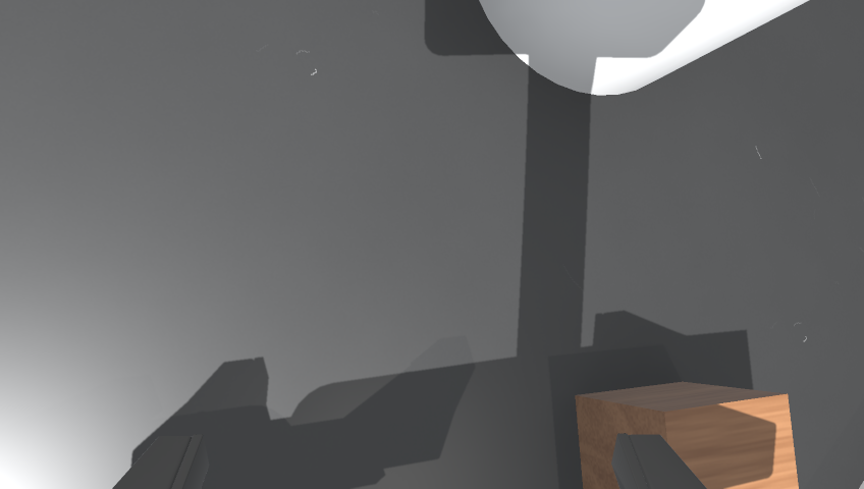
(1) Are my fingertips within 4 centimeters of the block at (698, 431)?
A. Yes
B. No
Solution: B.
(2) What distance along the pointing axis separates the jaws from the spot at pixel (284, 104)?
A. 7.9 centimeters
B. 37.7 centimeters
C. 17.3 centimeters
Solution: A.
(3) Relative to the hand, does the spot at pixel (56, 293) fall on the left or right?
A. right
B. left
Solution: B.
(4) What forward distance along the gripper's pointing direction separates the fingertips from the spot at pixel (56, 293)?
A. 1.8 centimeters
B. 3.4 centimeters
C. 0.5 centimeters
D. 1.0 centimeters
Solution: B.
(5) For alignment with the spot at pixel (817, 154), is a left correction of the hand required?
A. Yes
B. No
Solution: B.
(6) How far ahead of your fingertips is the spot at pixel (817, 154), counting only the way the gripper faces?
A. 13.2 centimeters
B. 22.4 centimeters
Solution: A.
